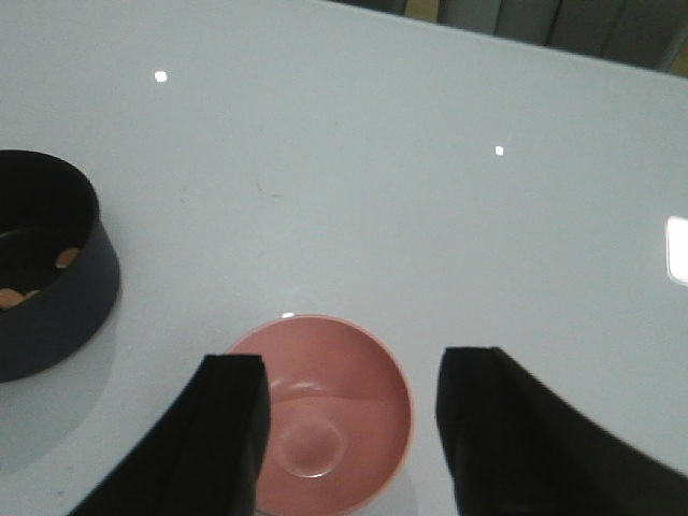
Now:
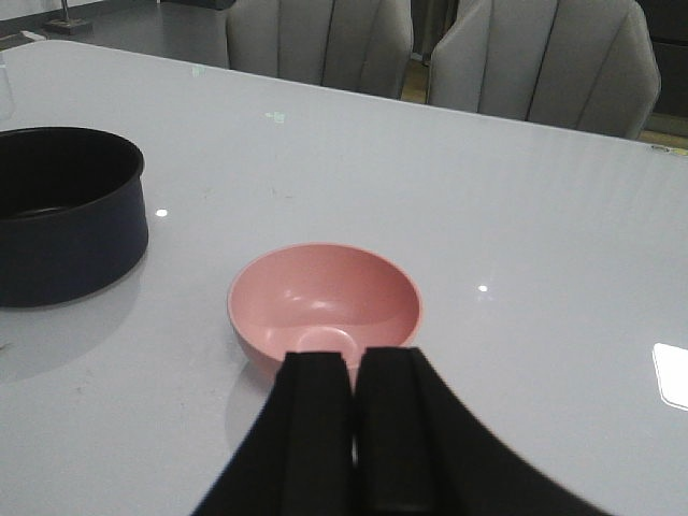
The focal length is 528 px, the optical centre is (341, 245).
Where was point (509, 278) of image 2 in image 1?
[512, 311]
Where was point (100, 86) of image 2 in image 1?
[54, 15]
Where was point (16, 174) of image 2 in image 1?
out of view
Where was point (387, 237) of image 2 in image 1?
[382, 252]
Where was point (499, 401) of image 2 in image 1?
hidden
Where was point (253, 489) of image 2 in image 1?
on the gripper
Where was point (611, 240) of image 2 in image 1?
[631, 244]
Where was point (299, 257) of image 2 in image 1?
[280, 334]
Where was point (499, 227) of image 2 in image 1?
[507, 230]
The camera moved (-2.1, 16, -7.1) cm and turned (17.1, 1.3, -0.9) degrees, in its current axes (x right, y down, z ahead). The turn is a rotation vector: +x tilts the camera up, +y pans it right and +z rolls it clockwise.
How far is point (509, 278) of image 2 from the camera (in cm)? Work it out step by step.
Same point in image 1: (512, 311)
Lens distortion: small
Without the rotation = (512, 311) rotated by (-17.1, -1.3, 0.9) degrees = (511, 484)
Disparity in y = 484 - 278 = 206 px
Pixels from centre = 484 - 245 = 239 px
Depth = (focal length × move down - pixels from centre × move ahead) / disparity = (528 × 16 - 239 × (-7.1)) / 206 = (8448 - (-1696.9)) / 206 = 10144.9 / 206 = 49.2 cm
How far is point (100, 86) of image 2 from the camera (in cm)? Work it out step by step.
Same point in image 1: (54, 15)
Lens distortion: small
Without the rotation = (54, 15) rotated by (-17.1, -1.3, 0.9) degrees = (64, 180)
Disparity in y = 180 - 86 = 94 px
Pixels from centre = 180 - 245 = -65 px
Depth = (focal length × move down - pixels from centre × move ahead) / disparity = (528 × 16 - (-65) × (-7.1)) / 94 = (8448 - 461.5) / 94 = 7986.5 / 94 = 85.0 cm
